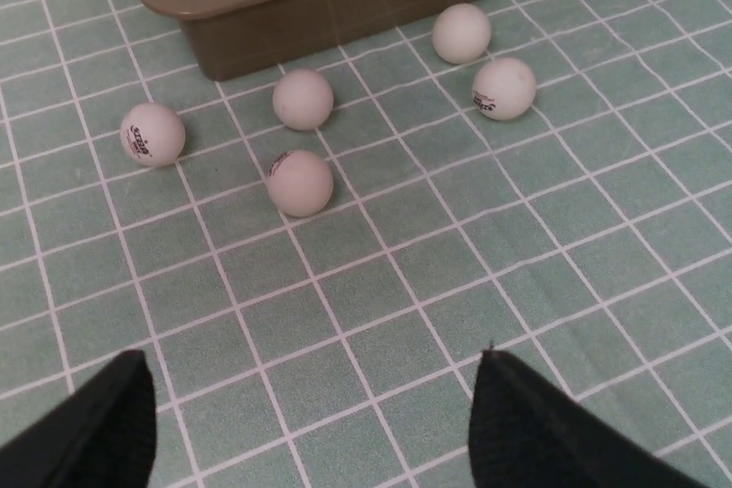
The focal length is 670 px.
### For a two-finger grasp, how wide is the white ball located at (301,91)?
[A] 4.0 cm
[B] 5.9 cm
A

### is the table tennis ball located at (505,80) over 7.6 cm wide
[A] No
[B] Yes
A

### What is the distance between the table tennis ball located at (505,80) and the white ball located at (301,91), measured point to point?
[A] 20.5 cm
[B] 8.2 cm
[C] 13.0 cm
C

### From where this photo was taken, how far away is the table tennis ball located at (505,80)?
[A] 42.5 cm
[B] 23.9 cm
A

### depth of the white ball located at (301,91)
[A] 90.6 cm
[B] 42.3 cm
B

